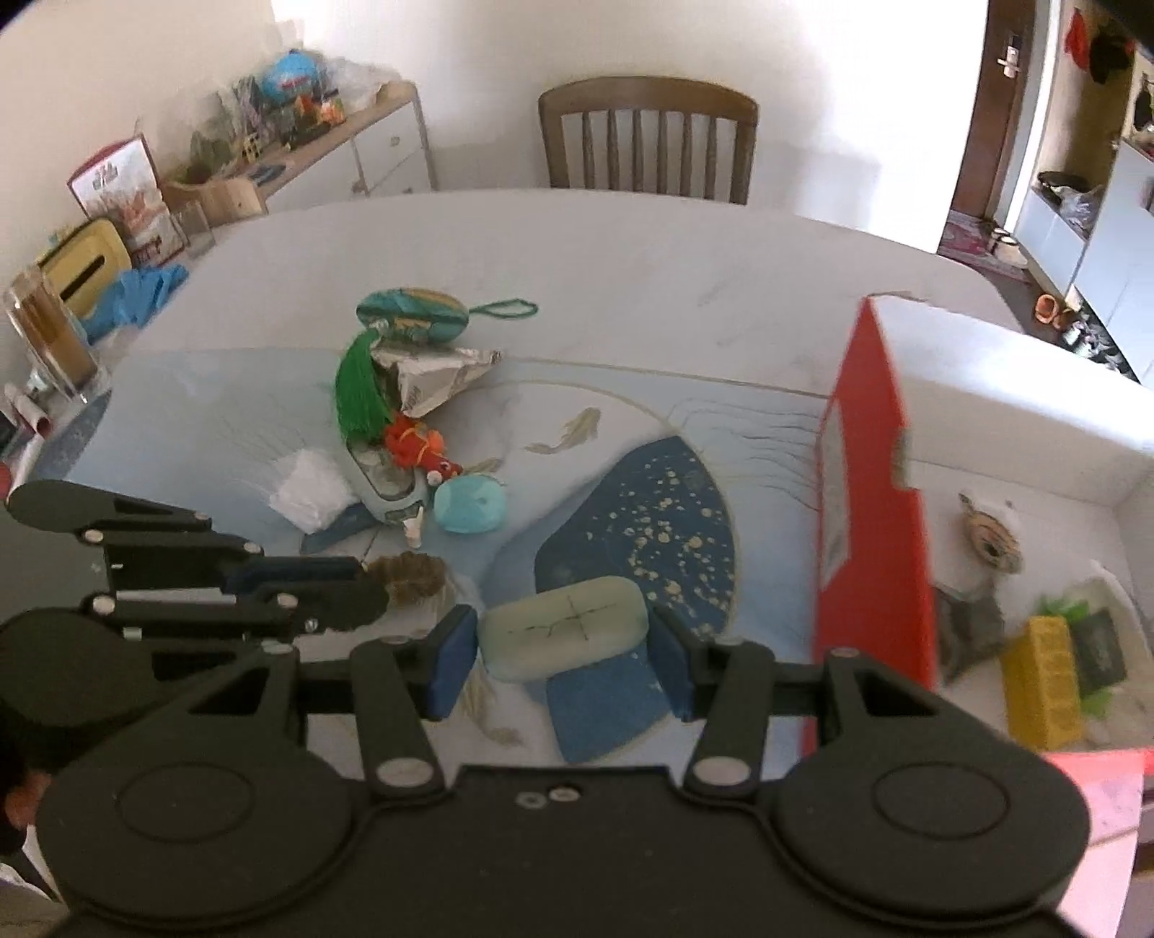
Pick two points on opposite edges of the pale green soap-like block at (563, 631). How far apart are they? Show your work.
Physical size ≈ 2.3 cm
Opposite edges: (551, 590), (574, 669)
Size in the image = √((574 - 551)² + (669 - 590)²) = 82 px
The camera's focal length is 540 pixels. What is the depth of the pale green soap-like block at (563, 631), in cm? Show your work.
Depth = focal length × physical size / size in the image = 540 × 2.3 / 82 = 15.1 cm
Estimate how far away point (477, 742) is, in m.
0.223
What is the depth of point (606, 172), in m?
1.038
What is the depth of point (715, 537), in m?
0.275
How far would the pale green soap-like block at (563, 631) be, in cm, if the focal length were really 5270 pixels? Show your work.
Depth = focal length × physical size / size in the image = 5270 × 2.3 / 82 = 147.8 cm
